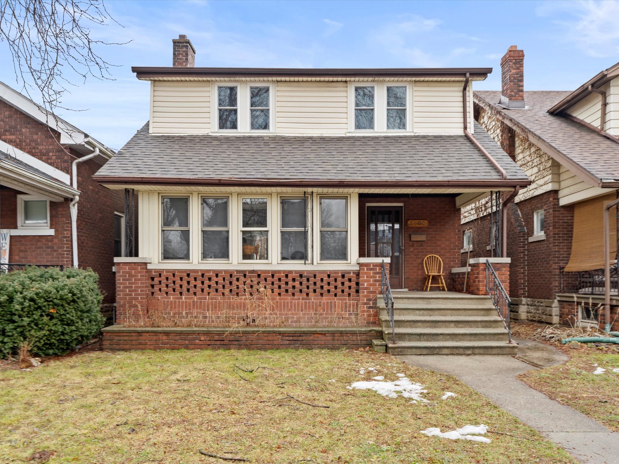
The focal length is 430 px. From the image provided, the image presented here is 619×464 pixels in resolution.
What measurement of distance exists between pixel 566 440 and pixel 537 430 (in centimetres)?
27

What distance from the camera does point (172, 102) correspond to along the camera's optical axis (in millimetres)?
10825

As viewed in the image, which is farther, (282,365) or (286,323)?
(286,323)

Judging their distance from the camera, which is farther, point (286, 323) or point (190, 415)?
point (286, 323)

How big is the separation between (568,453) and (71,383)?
19.2ft

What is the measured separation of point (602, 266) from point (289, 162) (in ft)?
23.8

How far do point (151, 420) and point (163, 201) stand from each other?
226 inches

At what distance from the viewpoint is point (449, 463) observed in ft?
11.6

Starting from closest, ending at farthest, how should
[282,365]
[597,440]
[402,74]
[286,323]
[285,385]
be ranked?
[597,440] → [285,385] → [282,365] → [286,323] → [402,74]

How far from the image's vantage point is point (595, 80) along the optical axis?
1077 cm

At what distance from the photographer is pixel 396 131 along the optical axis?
1088 centimetres

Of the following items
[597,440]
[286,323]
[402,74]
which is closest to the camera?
[597,440]

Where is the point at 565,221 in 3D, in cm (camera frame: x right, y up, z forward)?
(666, 28, 1125)

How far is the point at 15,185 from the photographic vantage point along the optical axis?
29.4 ft

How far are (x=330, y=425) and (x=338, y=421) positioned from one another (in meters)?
0.15

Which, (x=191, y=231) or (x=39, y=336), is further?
(x=191, y=231)

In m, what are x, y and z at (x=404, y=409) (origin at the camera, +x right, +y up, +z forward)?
(1.07, -1.99, 4.84)

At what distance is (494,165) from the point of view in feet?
30.4

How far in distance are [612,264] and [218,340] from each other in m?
8.52

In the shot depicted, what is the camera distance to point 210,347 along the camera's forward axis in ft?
26.4

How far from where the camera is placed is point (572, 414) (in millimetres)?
4803

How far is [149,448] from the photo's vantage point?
3815mm

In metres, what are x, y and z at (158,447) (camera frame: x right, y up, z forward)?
(-1.35, -1.92, 3.85)
